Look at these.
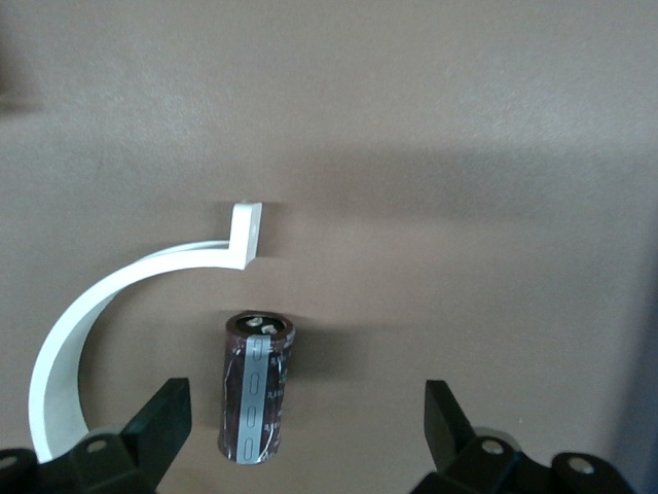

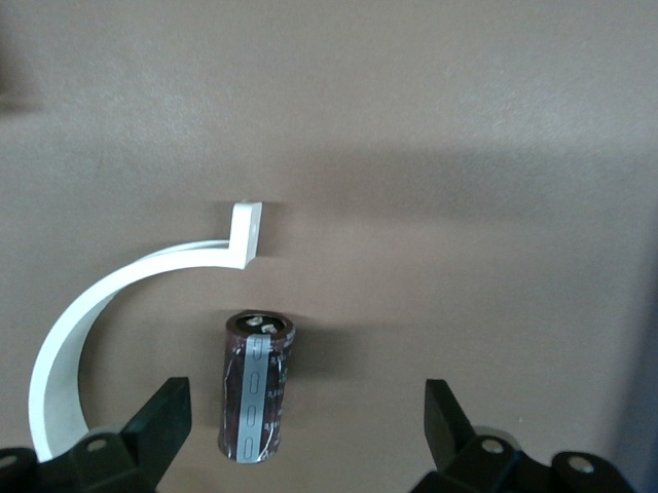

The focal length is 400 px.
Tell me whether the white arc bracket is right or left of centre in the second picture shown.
left
